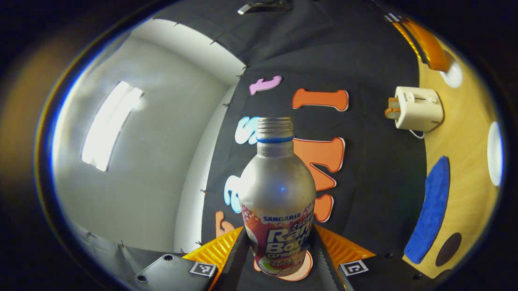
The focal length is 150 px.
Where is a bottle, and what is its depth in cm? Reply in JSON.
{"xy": [276, 198], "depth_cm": 8.8}
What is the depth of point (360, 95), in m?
0.499
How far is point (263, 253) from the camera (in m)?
0.110
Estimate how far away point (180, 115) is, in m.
1.168
